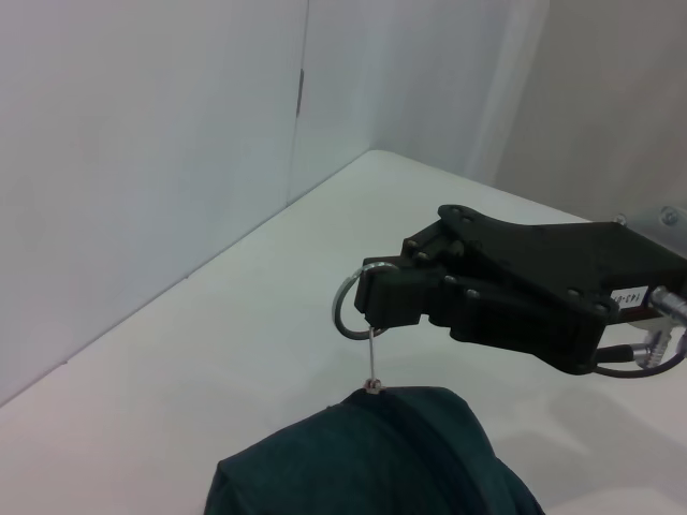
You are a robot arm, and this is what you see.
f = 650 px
(1) What's the camera depth reading for the surface at <442, 195>? Use meters. Leave out the unit.
Solution: 0.762
(2) Depth check: which is nearer the camera, the surface at <542, 197> or the surface at <165, 143>?
Solution: surface at <165, 143>
(3) distance from camera to the surface at <98, 89>? Use meters. Leave out the unit.
Solution: 0.385
(4) how about the surface at <142, 491>, is it farther than 0.9 m from the camera
Answer yes or no.
Solution: No.
(5) please estimate depth for the surface at <131, 49>
Use meters. Leave out the unit.
Solution: 0.394
